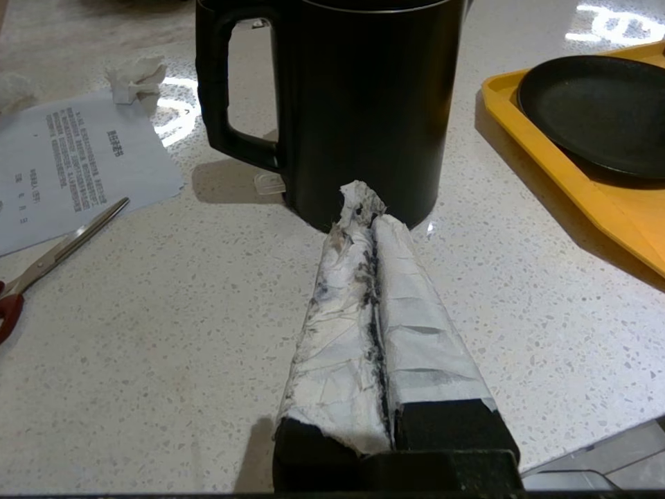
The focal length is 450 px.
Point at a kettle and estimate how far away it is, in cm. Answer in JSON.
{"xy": [360, 104], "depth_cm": 28.2}
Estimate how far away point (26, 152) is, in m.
0.452
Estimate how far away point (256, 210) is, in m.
0.397
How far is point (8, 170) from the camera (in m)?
0.436
